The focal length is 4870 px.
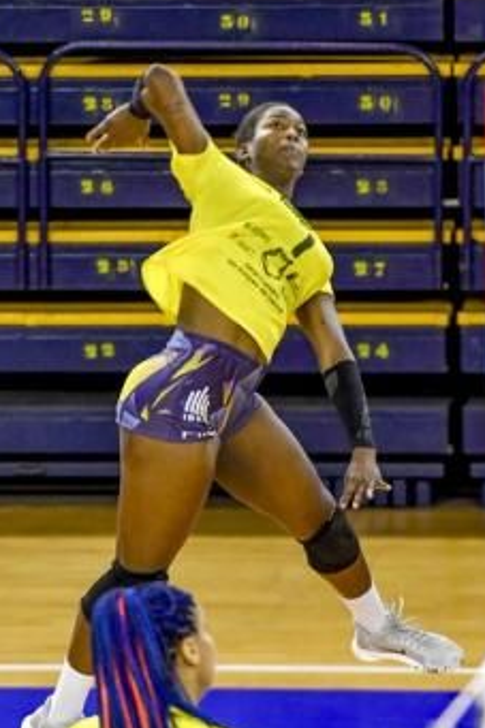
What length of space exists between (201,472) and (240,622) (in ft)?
17.1

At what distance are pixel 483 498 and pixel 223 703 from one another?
308 inches

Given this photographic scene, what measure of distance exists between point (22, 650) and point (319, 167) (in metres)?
7.07

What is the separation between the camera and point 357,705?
60.8ft

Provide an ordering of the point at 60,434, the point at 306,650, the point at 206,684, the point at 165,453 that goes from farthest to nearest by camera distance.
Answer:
the point at 60,434, the point at 306,650, the point at 165,453, the point at 206,684

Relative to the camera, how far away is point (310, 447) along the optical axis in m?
26.1

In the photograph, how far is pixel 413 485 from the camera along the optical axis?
26.4m

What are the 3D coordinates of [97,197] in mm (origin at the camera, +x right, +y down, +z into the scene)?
(-803, -921, 26931)

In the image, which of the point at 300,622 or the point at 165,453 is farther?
the point at 300,622

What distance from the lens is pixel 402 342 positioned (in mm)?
26269

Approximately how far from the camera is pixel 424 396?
27.0 m

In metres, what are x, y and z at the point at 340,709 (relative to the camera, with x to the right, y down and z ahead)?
(0.37, 1.31, 18.39)

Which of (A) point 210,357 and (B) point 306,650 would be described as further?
(B) point 306,650

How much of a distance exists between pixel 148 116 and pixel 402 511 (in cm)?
1048

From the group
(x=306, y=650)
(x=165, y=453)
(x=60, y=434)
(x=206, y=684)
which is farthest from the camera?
(x=60, y=434)

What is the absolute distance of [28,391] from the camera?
27.4 m

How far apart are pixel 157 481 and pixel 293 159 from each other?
157cm

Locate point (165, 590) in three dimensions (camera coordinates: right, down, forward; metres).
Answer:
(-0.14, 0.41, 8.90)

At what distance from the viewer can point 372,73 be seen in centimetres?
2704

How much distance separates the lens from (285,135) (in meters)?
16.7

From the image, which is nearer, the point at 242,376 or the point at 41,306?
the point at 242,376

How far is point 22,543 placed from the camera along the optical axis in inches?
961

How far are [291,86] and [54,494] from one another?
2627 millimetres
